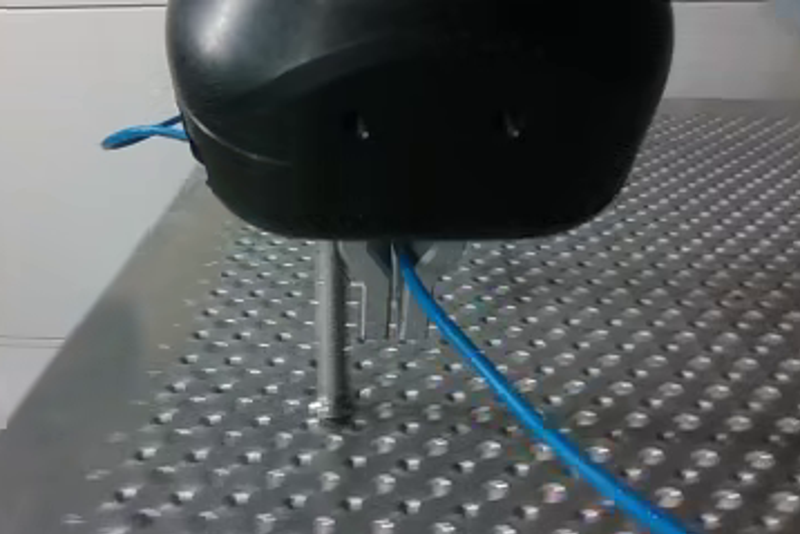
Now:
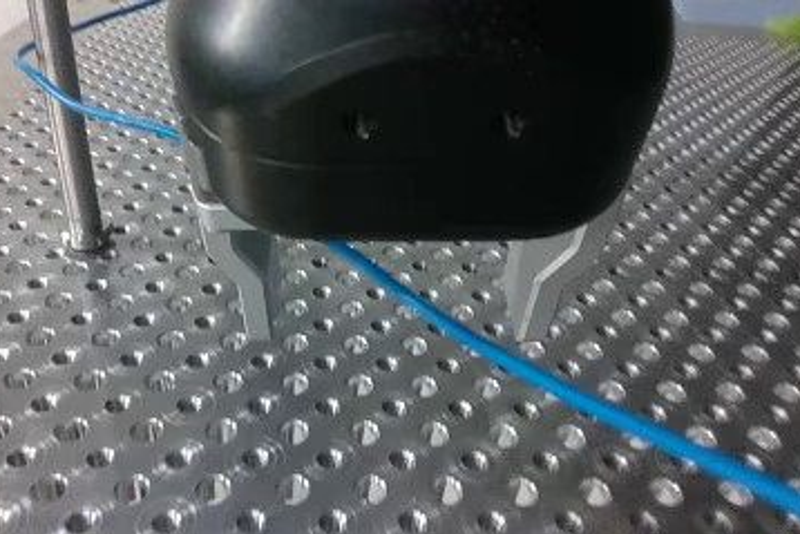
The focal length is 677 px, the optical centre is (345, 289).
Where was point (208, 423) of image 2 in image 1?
out of view
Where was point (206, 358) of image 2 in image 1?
out of view
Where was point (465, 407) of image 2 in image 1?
out of view
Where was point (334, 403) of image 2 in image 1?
out of view
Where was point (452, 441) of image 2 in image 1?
out of view
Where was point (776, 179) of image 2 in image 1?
out of view
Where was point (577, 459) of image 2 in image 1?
out of view
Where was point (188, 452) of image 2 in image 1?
out of view
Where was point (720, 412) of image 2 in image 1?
out of view
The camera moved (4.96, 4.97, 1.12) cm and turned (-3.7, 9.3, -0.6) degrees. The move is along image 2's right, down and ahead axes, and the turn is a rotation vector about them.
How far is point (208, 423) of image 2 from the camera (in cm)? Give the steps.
In image 1: out of view, so can't triangulate
Depth by eye ≈ 19.1 cm
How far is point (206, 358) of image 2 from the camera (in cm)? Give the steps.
In image 1: out of view, so can't triangulate
Depth by eye ≈ 21.5 cm
